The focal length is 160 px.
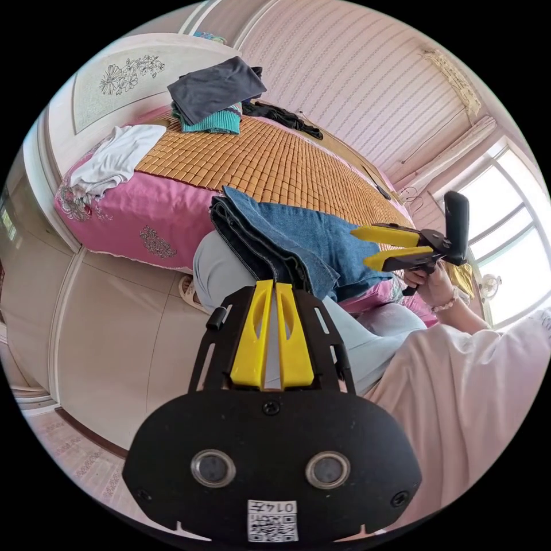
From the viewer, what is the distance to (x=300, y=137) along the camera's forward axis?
93.0 centimetres

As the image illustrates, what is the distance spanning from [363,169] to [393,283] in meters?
1.40

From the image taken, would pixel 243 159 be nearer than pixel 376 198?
Yes

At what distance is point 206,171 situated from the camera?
1.376ft

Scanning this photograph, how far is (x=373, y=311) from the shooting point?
70.3 cm

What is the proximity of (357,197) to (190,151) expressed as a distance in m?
0.92

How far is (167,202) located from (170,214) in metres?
0.04

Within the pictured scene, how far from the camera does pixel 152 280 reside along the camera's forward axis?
0.76 m

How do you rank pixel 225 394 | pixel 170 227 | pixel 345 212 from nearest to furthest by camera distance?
pixel 225 394 < pixel 170 227 < pixel 345 212

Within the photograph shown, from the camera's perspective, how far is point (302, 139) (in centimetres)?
92.6

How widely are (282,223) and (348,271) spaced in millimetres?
267

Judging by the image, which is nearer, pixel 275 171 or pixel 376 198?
pixel 275 171

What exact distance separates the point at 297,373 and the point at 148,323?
0.95m

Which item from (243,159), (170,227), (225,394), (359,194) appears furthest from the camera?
(359,194)

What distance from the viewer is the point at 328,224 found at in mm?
506

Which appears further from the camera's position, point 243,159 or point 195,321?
point 195,321

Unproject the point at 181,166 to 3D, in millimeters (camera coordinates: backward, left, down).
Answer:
(-386, 306, -370)

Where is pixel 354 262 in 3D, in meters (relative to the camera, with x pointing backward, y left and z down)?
(-0.527, -0.275, -0.068)

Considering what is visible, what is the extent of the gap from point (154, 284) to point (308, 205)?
887 millimetres

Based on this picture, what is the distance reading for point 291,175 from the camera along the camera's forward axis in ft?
1.95

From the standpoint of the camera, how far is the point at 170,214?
13.87 inches

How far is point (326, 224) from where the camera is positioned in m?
0.51

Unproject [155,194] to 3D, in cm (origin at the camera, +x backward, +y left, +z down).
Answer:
(-33.0, 33.2, -23.7)
